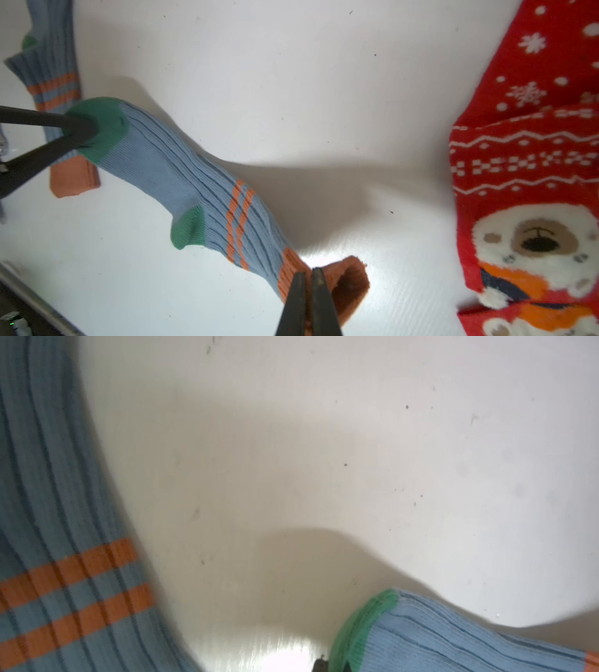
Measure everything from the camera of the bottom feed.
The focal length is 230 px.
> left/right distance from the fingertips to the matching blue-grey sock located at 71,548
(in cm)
10.5 centimetres to the left, more or less.
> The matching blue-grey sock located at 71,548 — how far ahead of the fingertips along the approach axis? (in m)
0.020 metres ahead.
